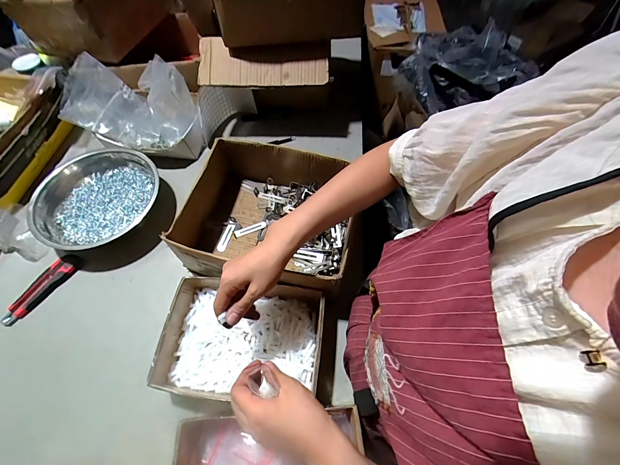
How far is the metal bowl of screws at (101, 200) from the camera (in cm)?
61.6
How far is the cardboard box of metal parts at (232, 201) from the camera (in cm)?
57.5
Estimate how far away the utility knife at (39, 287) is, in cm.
56.3
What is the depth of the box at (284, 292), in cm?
48.8
